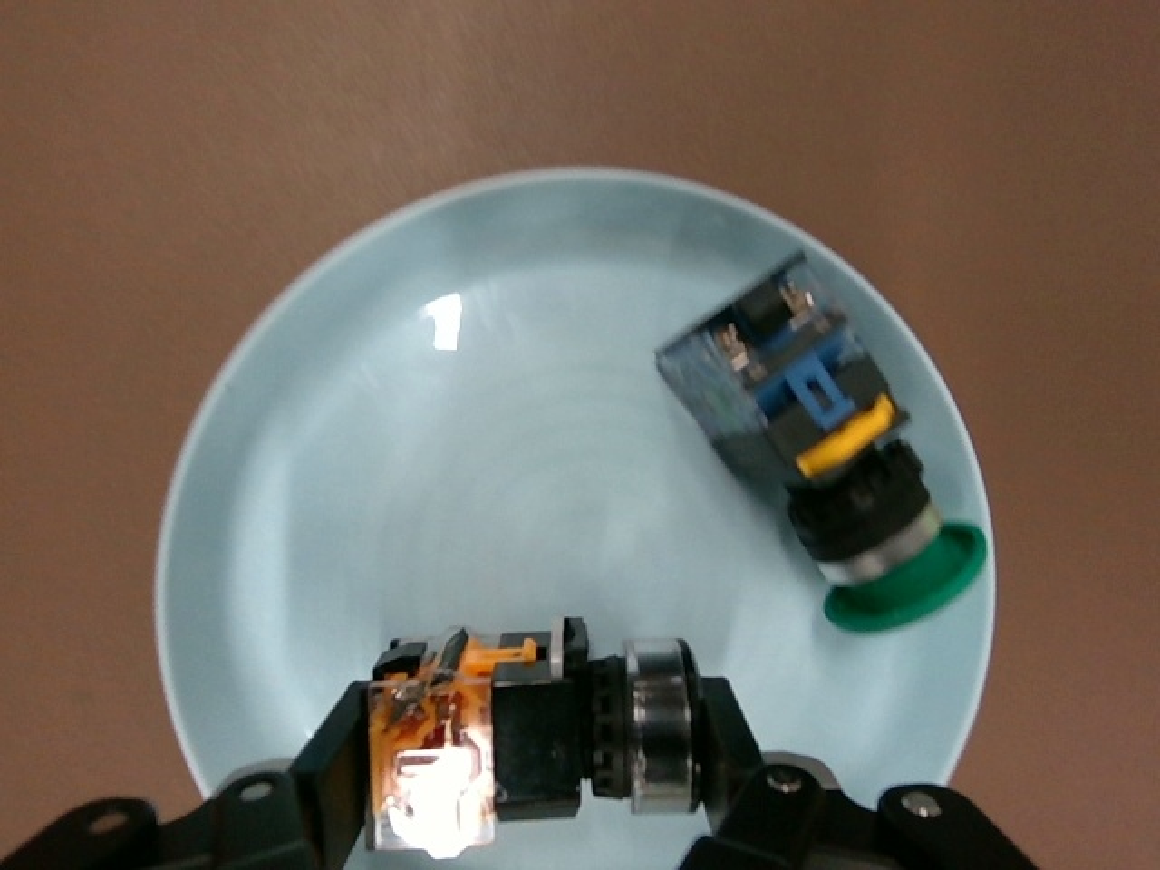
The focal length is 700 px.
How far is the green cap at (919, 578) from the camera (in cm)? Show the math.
Real span: about 3.6 cm
Opposite edges: (839, 626), (984, 541)
Span in the image = sqrt((984 - 839)^2 + (626 - 541)^2) = 168 px
Distance = focal length * real span / span in the image = 700 * 3.6 / 168 = 15.0 cm
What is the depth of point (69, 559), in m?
0.162
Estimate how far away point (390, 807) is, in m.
0.131
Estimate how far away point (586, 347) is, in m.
0.172
